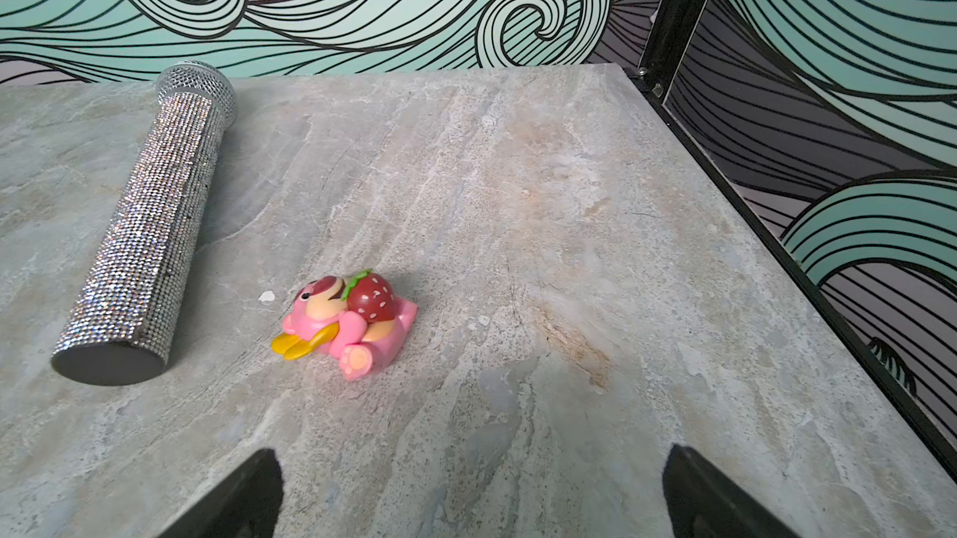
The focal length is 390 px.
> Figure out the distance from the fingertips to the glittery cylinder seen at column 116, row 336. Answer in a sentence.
The gap between the jaw tips and the glittery cylinder seen at column 116, row 336 is about 16.8 centimetres.
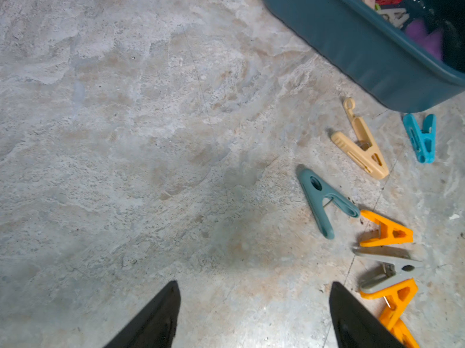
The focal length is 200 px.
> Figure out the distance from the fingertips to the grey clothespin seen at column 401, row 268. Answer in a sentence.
The gap between the jaw tips and the grey clothespin seen at column 401, row 268 is about 13.9 centimetres.
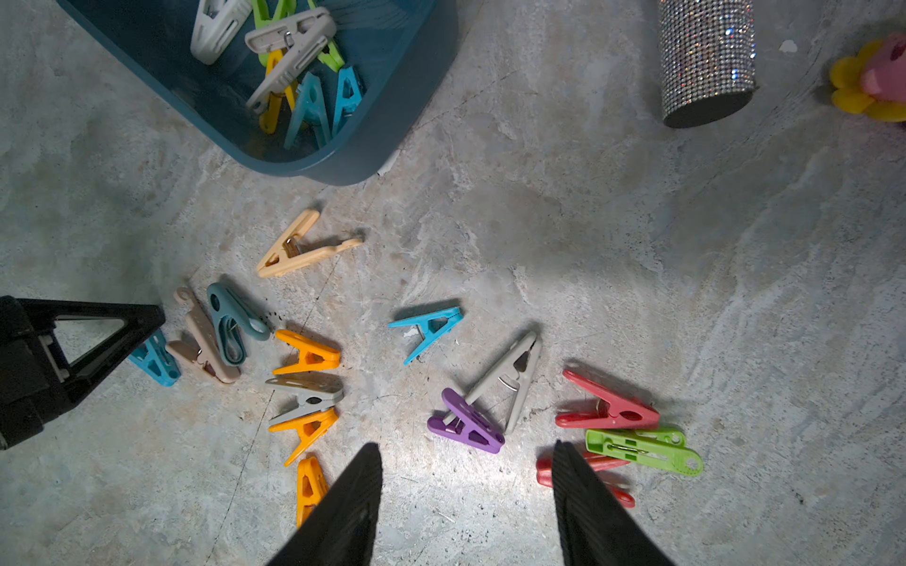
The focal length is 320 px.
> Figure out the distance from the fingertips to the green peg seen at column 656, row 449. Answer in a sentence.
The gap between the jaw tips and the green peg seen at column 656, row 449 is about 13.6 centimetres.
